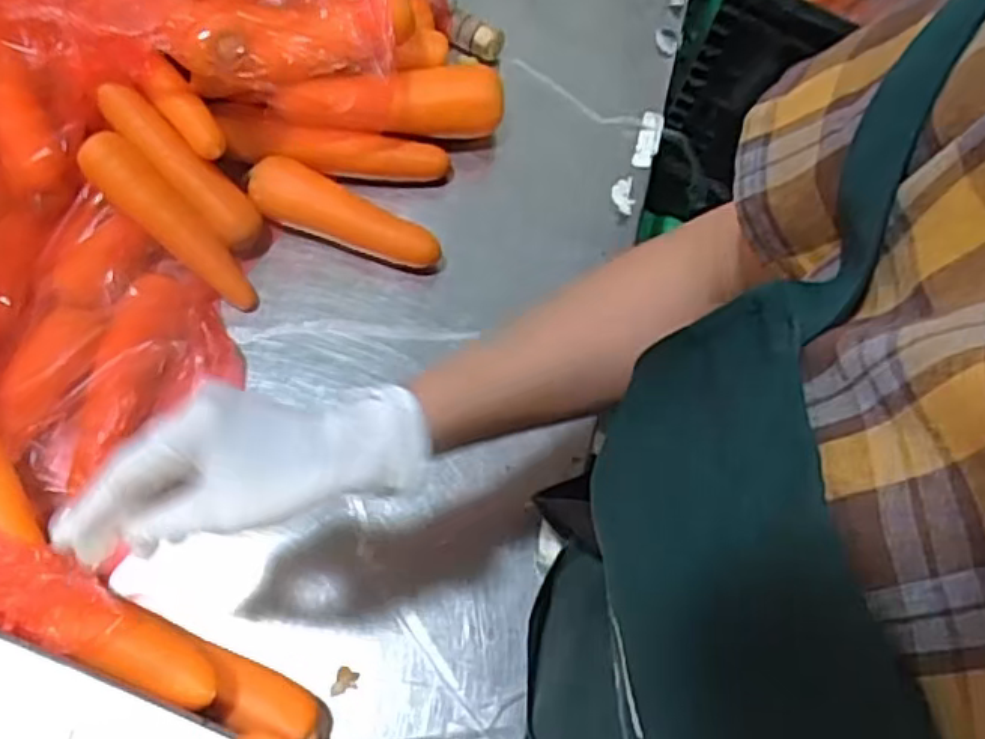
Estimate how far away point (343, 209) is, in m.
0.619
